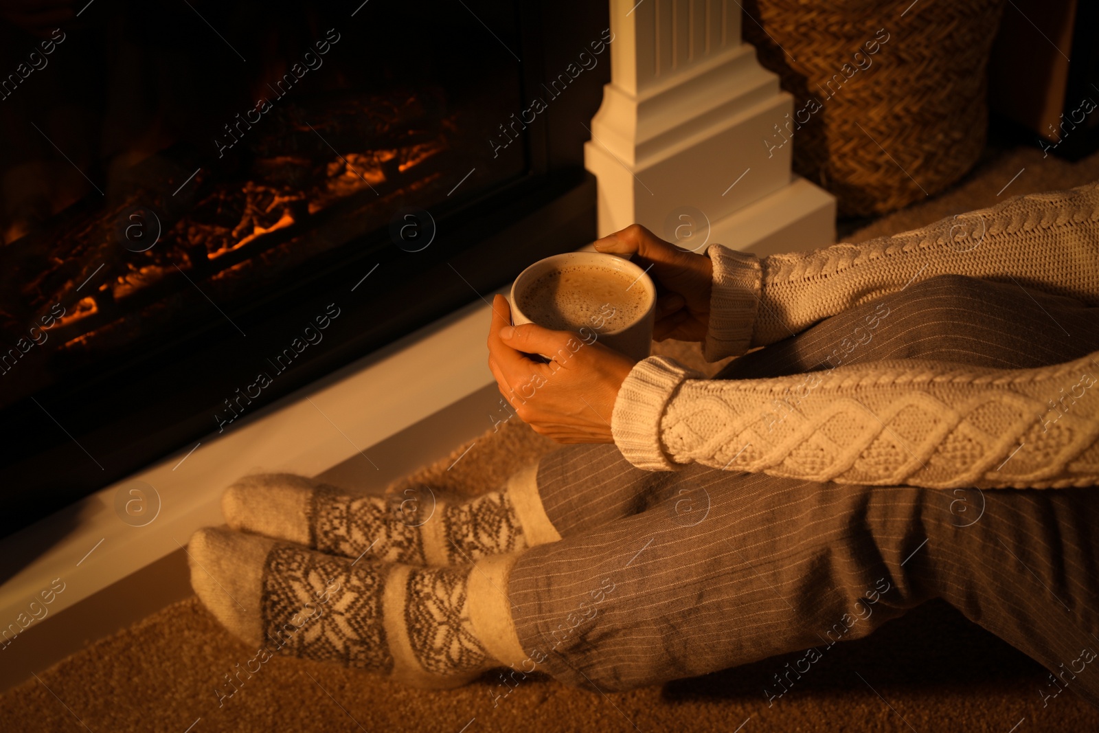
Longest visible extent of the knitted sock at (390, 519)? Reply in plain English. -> I'd put the knitted sock at (390, 519) at 10.4 inches.
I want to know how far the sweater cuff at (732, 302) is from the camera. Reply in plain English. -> About 36.6 inches.
